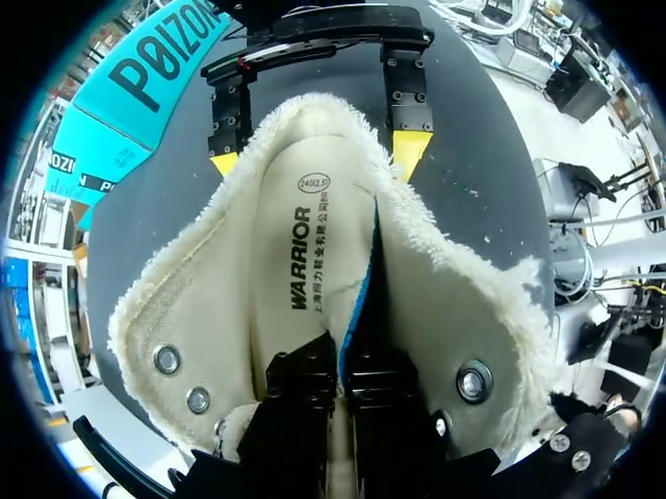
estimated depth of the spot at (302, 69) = 15 cm
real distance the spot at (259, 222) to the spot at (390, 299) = 7 cm
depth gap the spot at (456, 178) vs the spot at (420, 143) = 3 cm
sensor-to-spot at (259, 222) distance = 10 cm
